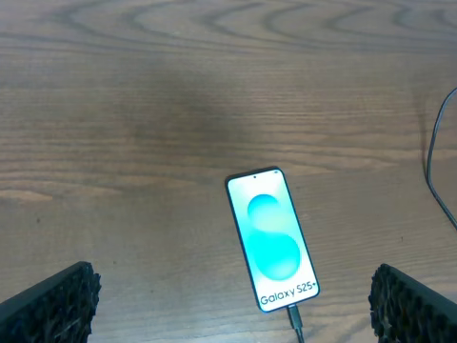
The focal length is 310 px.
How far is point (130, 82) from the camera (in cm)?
40.2
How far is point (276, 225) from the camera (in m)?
0.371
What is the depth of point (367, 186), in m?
0.420
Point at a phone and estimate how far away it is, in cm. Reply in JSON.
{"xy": [271, 239], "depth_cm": 36.4}
